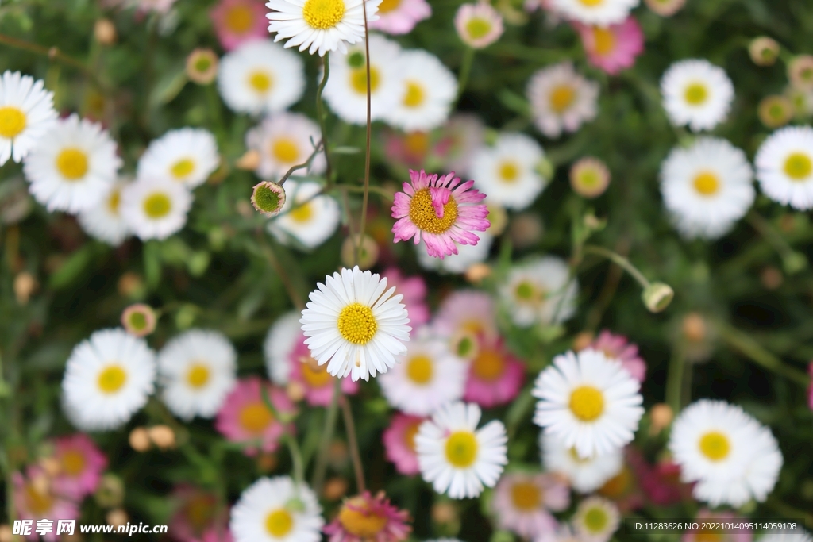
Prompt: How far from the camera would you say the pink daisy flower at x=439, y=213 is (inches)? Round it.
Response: About 7 inches from the camera.

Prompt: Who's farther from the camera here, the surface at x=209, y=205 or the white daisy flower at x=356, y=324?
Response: My answer is the surface at x=209, y=205.

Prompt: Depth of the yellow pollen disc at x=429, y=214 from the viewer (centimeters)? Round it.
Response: Depth: 18 centimeters.

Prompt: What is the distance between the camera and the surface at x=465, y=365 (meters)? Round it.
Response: I'd estimate 0.24 meters.

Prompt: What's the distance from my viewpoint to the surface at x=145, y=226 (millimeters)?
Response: Approximately 234 millimeters.

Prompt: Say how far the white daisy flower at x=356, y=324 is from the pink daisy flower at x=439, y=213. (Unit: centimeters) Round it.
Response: Somewhere around 3 centimeters.

